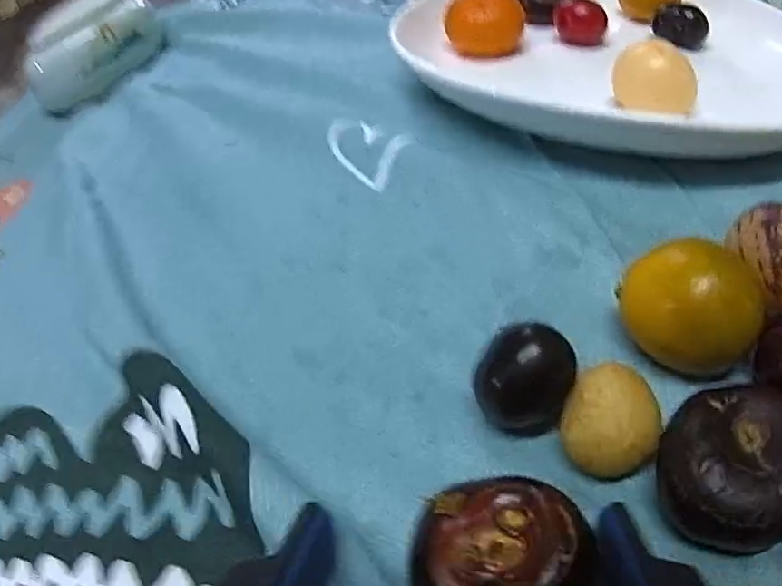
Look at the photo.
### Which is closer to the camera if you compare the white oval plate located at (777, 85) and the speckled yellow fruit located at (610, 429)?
speckled yellow fruit

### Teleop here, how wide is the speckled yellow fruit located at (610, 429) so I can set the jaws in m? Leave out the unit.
0.025

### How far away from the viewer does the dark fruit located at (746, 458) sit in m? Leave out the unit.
0.116

